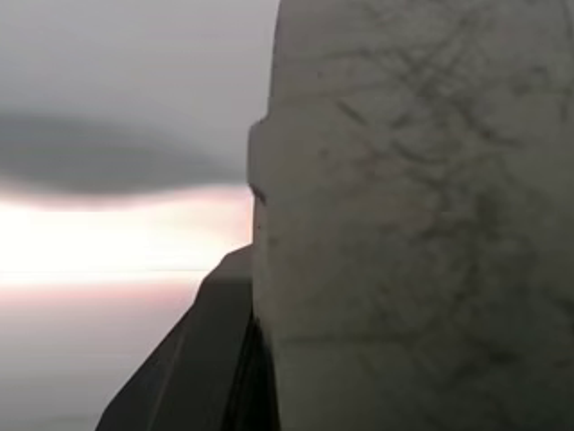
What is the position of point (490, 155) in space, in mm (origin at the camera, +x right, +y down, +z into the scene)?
(19, -6, 63)

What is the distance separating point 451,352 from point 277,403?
0.018 meters

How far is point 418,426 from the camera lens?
0.198 ft

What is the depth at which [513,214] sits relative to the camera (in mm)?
61

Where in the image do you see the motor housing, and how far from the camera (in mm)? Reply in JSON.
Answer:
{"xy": [447, 255], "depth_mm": 61}

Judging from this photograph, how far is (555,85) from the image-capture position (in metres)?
0.065

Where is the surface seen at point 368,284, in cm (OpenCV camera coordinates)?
(0.7, 0.6, 6.3)

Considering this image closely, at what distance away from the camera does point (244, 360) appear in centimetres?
7.1

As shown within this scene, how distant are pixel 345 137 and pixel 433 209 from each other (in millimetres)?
11

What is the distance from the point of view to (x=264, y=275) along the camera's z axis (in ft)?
0.223

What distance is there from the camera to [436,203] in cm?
6.3

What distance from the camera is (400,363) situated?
61 mm

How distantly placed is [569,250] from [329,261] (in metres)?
0.021

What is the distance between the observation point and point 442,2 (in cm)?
7.3
